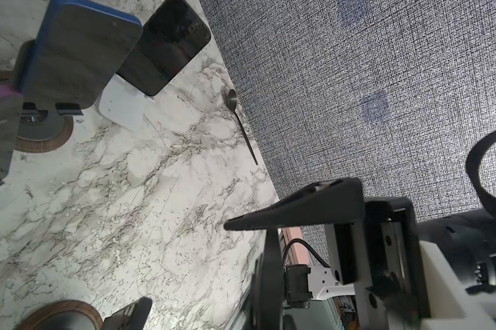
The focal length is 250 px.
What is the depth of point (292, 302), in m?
0.542
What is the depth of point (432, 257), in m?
0.124
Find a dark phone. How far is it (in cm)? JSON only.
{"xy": [175, 33], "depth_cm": 34.8}
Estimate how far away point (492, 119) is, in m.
0.573
